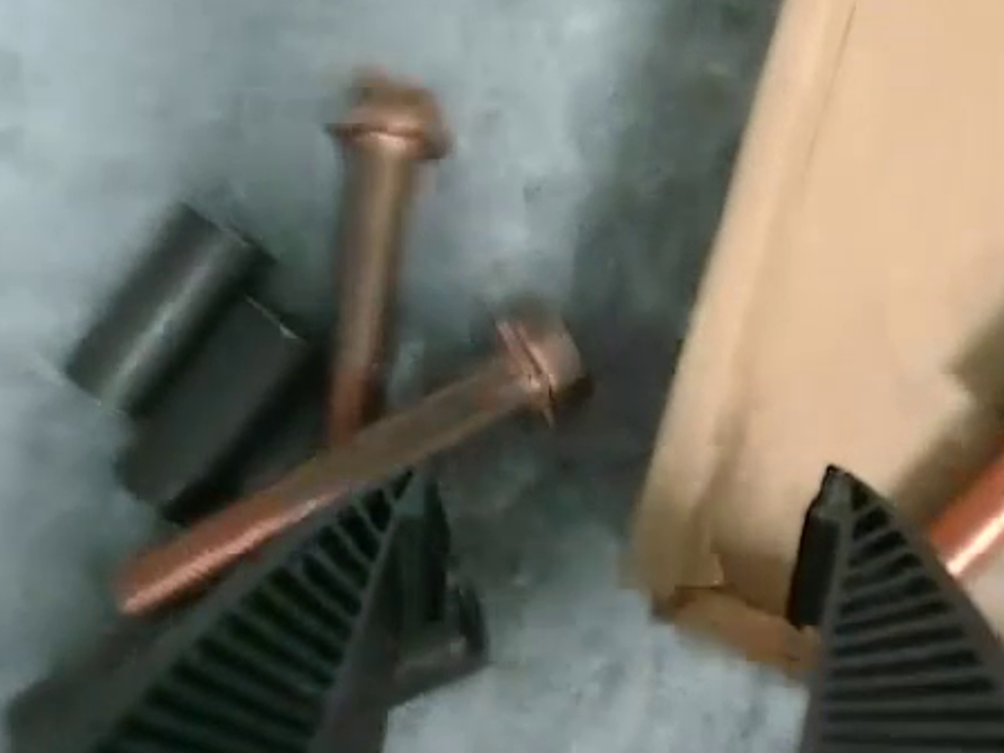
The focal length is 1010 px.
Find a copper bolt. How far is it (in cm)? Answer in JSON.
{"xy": [536, 364], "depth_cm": 14.6}
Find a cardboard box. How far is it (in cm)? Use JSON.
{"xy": [975, 155], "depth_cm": 15.3}
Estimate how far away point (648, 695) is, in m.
0.145
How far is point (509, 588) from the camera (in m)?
0.153
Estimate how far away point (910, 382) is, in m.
0.147
